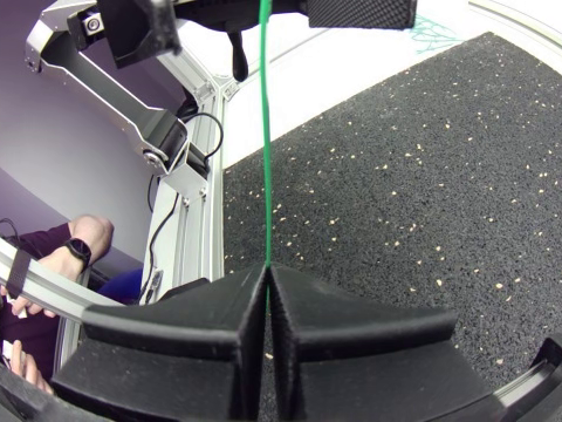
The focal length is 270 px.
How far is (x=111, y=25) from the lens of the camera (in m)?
0.080

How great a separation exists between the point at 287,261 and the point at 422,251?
14.9 cm

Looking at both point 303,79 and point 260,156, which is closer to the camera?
point 260,156

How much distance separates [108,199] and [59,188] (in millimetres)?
338

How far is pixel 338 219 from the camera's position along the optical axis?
295 mm

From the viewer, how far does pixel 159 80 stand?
2.331 meters

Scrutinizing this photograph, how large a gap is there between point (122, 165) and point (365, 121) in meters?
1.673

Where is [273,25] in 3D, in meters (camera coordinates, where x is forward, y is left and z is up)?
(0.599, 0.016, 0.505)

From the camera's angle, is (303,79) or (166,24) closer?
(166,24)

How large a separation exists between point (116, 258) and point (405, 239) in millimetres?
1547

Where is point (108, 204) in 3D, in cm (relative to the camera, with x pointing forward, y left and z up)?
(135.8, 103.3, 2.7)

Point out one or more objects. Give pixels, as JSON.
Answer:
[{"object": "tie", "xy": [265, 152]}]

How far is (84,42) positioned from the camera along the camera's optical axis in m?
0.078

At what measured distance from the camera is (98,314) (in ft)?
0.121

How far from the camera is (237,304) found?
61 millimetres

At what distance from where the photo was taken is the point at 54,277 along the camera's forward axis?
15.7 centimetres

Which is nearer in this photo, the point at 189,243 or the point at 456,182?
the point at 456,182

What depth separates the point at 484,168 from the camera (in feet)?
0.727
